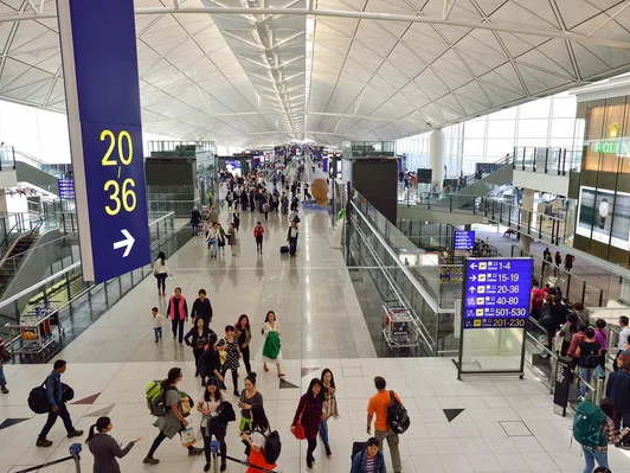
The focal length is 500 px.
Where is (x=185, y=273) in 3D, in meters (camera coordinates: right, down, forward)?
(-4.46, 1.26, 17.32)

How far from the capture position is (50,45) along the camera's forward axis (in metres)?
25.3

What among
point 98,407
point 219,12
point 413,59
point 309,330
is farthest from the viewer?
point 413,59

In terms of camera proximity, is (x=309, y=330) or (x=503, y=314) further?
(x=309, y=330)

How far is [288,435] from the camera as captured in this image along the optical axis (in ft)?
23.9

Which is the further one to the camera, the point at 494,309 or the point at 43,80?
the point at 43,80

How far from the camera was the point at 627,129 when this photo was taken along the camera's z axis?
14978 mm

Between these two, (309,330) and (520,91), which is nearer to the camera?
(309,330)

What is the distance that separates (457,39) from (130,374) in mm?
21464

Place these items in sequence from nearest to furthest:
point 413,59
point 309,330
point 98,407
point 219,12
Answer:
point 98,407 → point 309,330 → point 219,12 → point 413,59

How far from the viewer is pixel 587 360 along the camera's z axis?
7.99 meters

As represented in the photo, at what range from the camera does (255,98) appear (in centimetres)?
6200

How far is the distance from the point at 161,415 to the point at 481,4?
18.3m

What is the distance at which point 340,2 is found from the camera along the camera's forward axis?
2376cm

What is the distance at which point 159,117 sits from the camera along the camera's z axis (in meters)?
57.0

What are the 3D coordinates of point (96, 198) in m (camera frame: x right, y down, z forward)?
(-1.62, -0.28, 3.75)

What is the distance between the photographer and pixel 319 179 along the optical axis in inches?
1522

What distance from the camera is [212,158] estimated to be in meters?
39.2

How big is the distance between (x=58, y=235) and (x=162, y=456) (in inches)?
590

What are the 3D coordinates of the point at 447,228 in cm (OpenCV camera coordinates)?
(832, -52, 3135)

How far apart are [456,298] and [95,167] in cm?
831

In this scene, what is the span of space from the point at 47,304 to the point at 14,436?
504 cm

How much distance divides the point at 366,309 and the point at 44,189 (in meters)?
25.9
